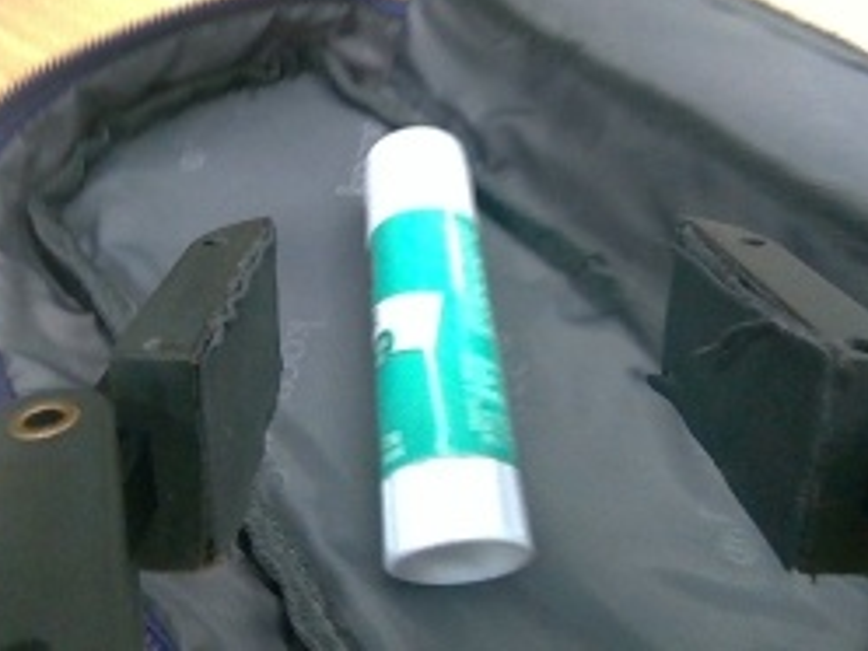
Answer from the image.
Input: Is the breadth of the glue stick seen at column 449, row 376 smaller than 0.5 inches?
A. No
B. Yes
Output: A
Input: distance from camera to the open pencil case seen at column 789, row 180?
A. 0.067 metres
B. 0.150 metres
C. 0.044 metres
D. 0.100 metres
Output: B
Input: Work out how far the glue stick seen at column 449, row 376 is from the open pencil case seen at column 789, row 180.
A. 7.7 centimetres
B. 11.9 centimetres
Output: A
